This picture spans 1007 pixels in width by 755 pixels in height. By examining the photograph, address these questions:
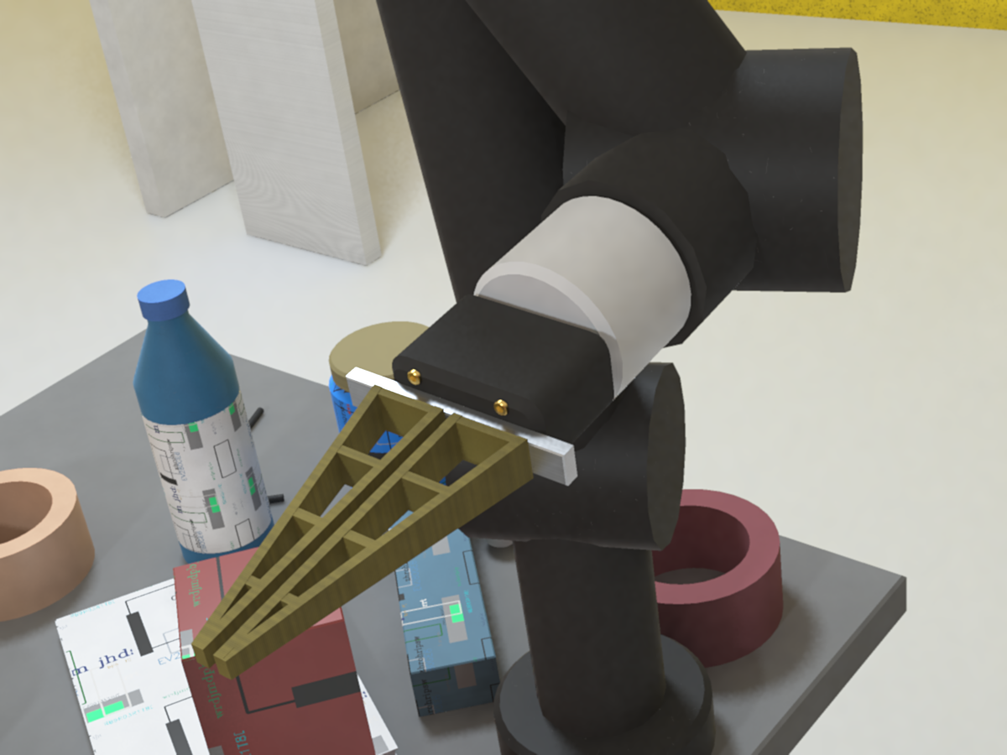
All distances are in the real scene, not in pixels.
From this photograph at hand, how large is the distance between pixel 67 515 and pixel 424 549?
0.643m

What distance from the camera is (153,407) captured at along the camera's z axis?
1.005 meters

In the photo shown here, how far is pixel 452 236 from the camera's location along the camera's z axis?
67.2 centimetres

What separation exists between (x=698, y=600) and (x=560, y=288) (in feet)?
1.392

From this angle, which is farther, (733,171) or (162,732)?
(162,732)

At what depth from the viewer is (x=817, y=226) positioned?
1.836ft

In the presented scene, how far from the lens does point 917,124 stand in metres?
3.107

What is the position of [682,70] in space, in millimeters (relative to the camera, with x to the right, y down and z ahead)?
(63, -108, 566)

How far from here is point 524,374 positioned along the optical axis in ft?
1.640

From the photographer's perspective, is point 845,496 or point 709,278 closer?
point 709,278

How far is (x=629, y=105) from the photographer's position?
569 millimetres

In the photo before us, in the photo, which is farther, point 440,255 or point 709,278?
point 440,255

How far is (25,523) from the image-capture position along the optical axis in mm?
1123

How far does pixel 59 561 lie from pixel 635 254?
2.103 feet

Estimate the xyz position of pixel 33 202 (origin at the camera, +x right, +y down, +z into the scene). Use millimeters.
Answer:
(-976, -363, 3358)

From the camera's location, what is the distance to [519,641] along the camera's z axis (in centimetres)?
96.6

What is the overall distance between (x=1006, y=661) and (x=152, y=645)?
3.774ft
